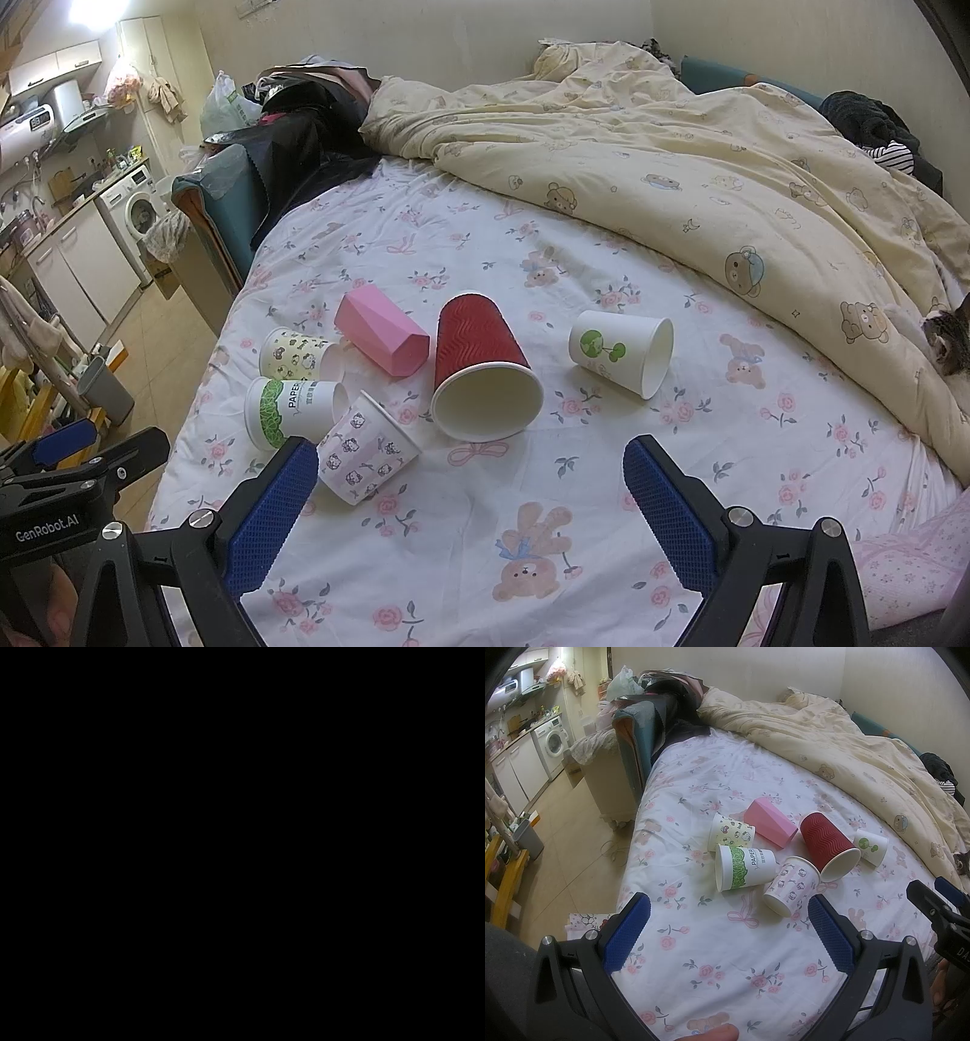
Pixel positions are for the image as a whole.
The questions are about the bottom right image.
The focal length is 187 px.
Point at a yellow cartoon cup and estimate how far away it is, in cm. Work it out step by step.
Pixel: (731, 834)
Opposite edges: (710, 831), (753, 840)
Apparent size = sqrt((753 - 710)^2 + (840 - 831)^2) = 44 px
Actual size ≈ 7.0 cm
Distance from the camera = focal length * actual size / apparent size = 187 * 7.0 / 44 = 29.8 cm
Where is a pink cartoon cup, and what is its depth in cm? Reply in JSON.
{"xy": [791, 886], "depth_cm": 23.7}
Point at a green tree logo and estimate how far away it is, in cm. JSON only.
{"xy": [871, 847], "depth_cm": 30.5}
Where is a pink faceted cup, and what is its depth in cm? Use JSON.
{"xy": [771, 822], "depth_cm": 33.1}
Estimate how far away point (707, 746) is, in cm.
62.8
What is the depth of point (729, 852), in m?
0.26
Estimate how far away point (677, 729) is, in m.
0.79
